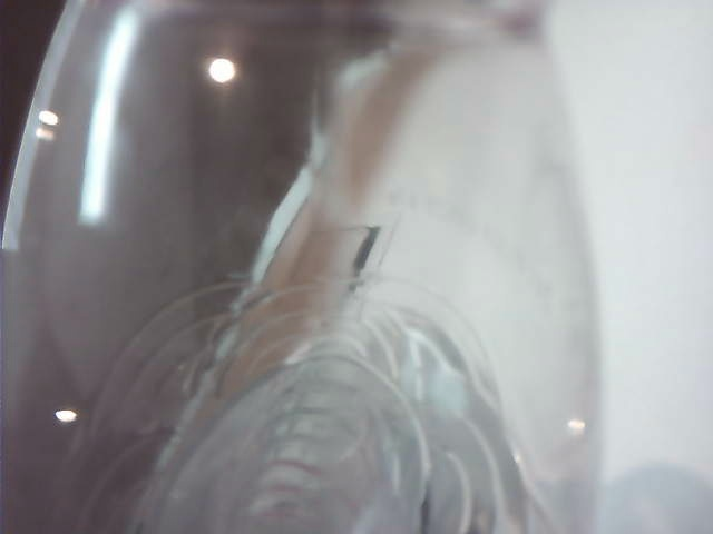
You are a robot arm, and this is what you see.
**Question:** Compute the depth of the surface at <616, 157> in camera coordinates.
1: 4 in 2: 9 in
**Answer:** 2: 9 in

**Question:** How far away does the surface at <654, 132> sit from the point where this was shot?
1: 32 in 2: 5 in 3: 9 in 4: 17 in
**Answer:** 3: 9 in

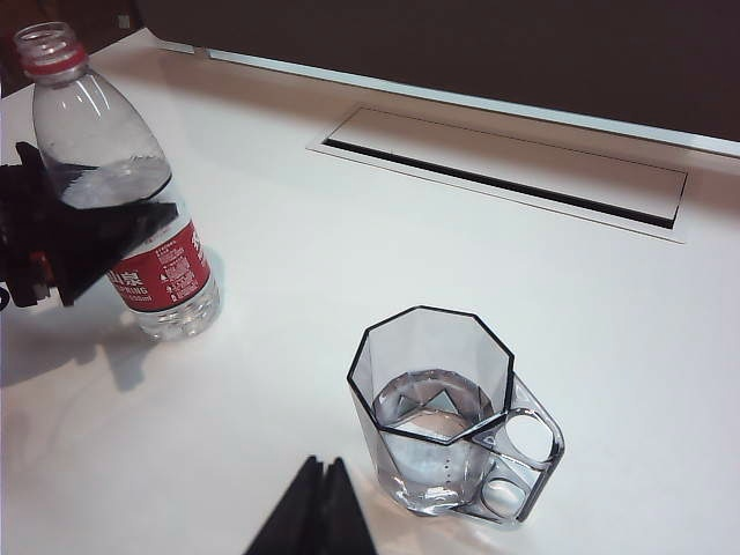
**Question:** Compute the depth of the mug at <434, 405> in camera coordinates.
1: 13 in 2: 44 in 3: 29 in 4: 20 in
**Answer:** 1: 13 in

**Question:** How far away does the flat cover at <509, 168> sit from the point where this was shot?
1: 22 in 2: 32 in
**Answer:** 1: 22 in

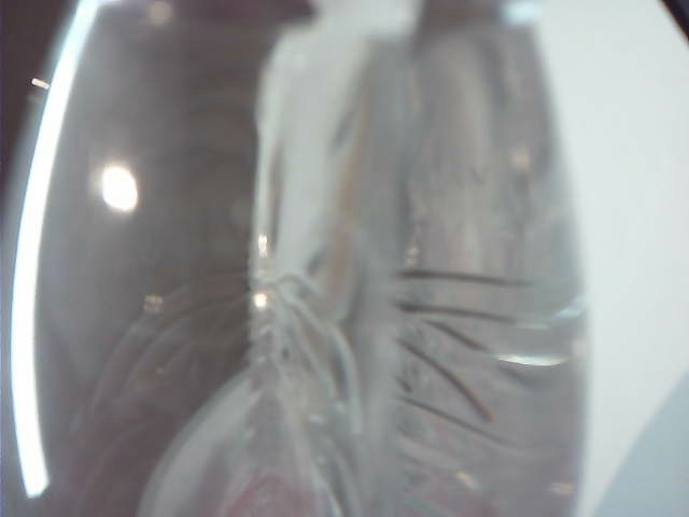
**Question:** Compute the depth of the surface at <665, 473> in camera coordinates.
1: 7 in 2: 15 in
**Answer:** 1: 7 in

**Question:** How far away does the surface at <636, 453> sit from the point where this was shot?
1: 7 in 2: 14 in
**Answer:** 1: 7 in

